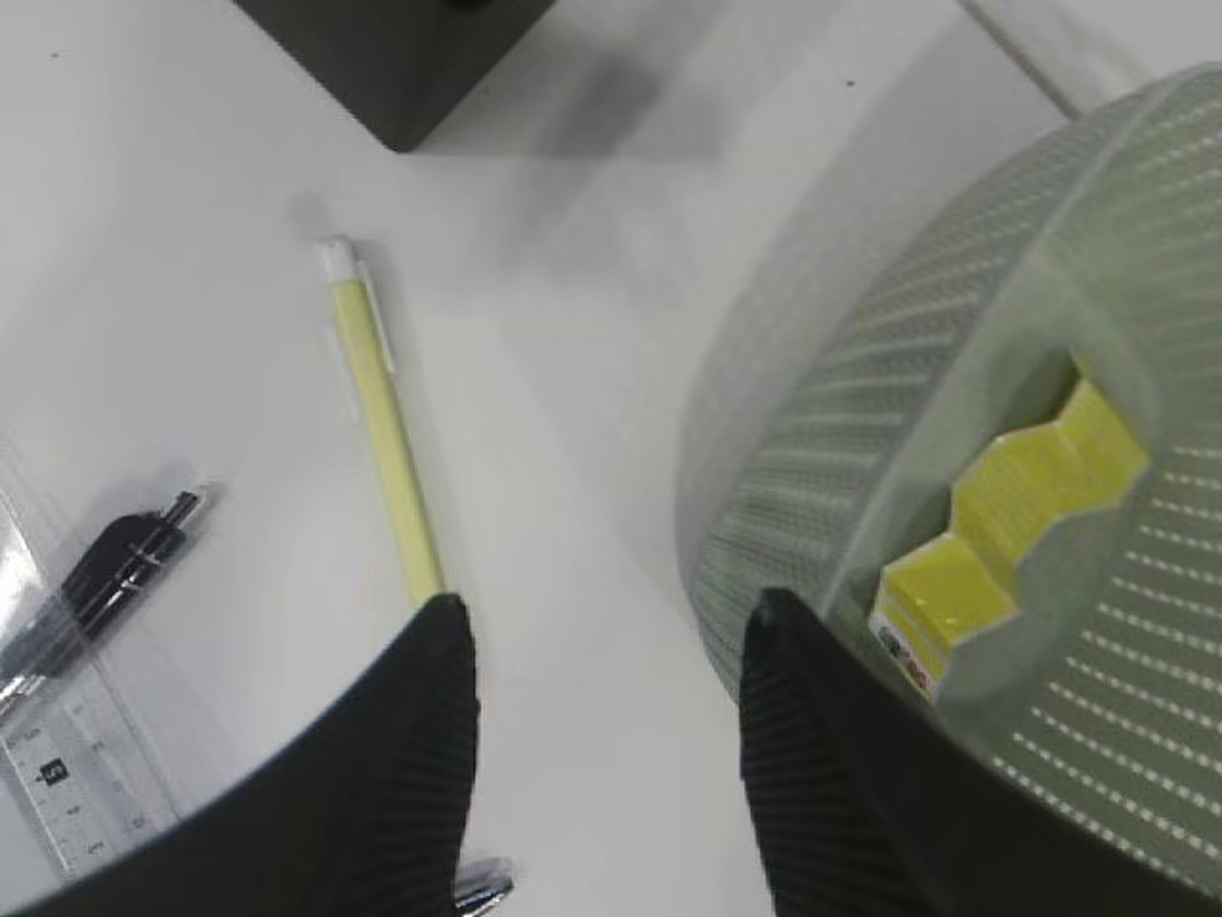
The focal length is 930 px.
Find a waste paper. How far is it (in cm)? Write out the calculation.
Position in the image: (1003, 526)
Endpoints: (903, 671), (1114, 407)
Span in the image = √((1114 − 903)² + (671 − 407)²) = 338 px
True span ≈ 11.0 cm
Distance from the camera = focal length × true span ÷ span in the image = 930 × 11.0 ÷ 338 = 30.3 cm
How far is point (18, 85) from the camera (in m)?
0.23
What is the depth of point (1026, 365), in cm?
31.6
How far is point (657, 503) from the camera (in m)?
0.28
